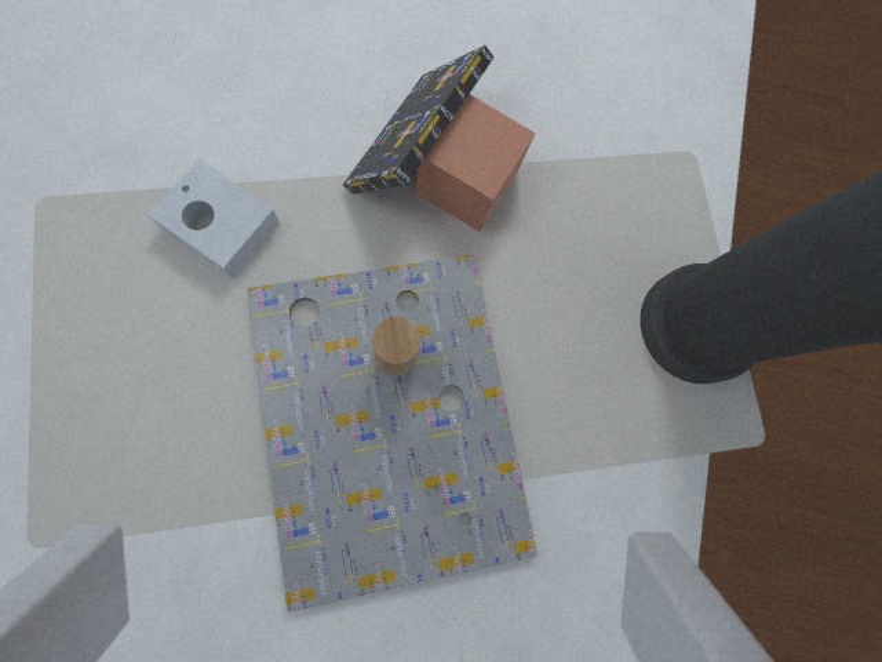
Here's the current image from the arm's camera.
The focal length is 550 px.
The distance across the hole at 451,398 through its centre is 19 mm.
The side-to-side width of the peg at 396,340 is 29 mm.
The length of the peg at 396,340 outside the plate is 56 mm.
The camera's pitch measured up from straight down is 14°.
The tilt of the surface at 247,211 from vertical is 90°.
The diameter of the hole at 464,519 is 9 mm.
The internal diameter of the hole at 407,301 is 17 mm.
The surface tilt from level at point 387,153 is 55°.
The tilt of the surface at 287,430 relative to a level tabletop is 0°.
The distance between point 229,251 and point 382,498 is 197 mm.
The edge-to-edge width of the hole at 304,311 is 21 mm.
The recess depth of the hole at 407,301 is 5 mm.
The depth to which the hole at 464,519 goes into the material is 4 mm.
